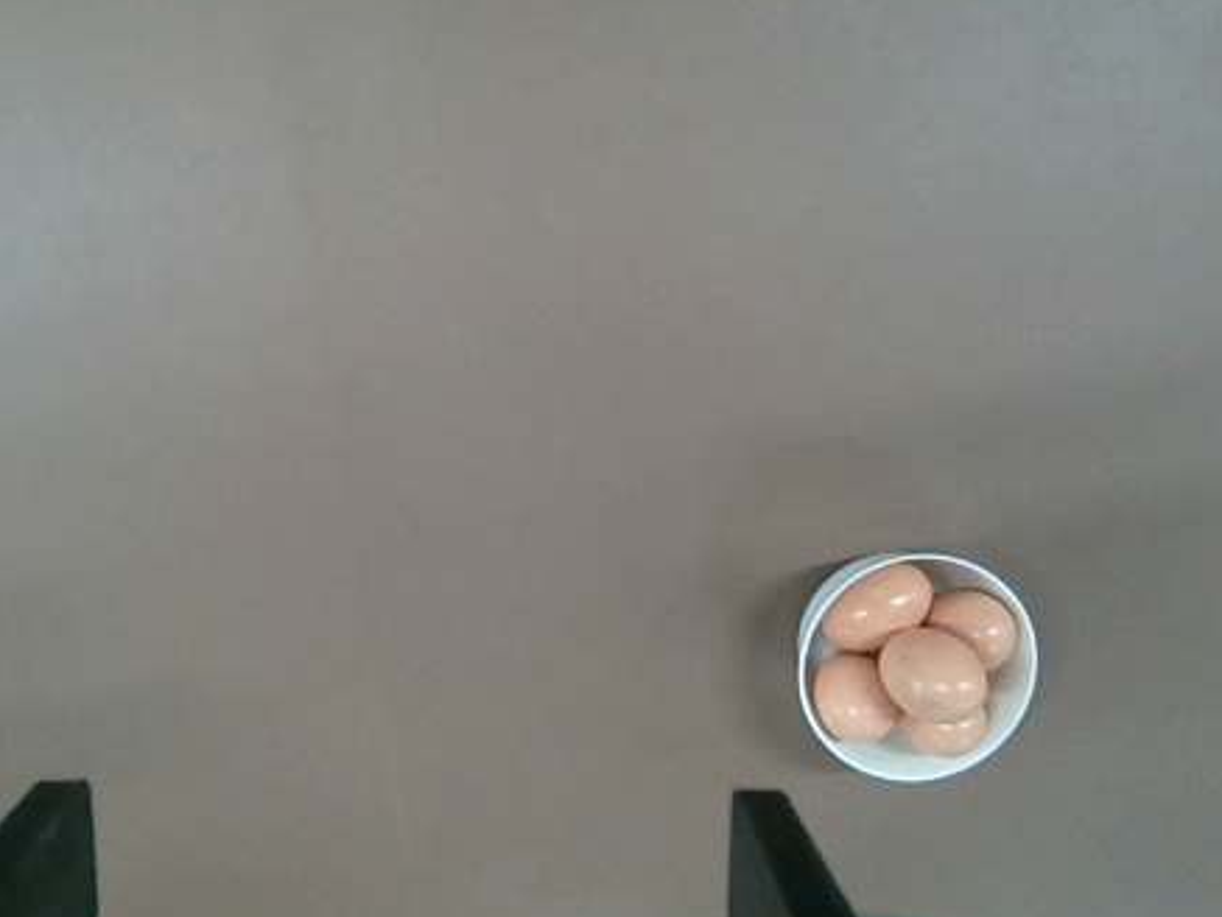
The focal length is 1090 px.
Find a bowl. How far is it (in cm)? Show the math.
Position in the image: (893, 761)
Edge pixels: (798, 668), (1036, 668)
Size in pixels = 1036 - 798 = 238 px
Actual size ~ 11.5 cm
Depth = focal length * actual size / size in pixels = 1090 * 11.5 / 238 = 52.7 cm
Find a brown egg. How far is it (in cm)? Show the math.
Position in the image: (887, 602)
Edge pixels: (828, 638), (926, 579)
Size in pixels = sqrt((926 - 828)**2 + (638 - 579)**2) = 114 px
Actual size ~ 5.6 cm
Depth = focal length * actual size / size in pixels = 1090 * 5.6 / 114 = 53.5 cm
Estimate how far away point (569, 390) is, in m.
0.560
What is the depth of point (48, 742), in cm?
59.5
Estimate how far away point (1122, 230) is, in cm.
54.2
